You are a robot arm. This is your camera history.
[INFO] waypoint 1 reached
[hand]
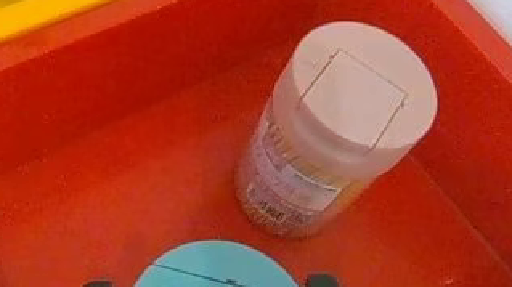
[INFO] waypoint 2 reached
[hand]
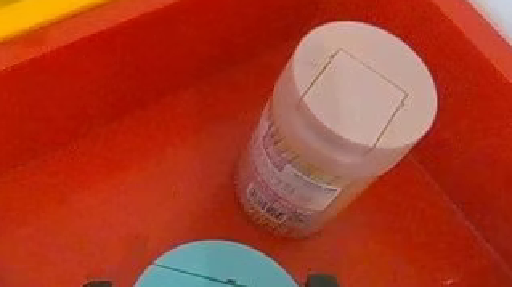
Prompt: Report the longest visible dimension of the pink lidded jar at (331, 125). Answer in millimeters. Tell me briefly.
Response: It comes to about 83 millimetres.

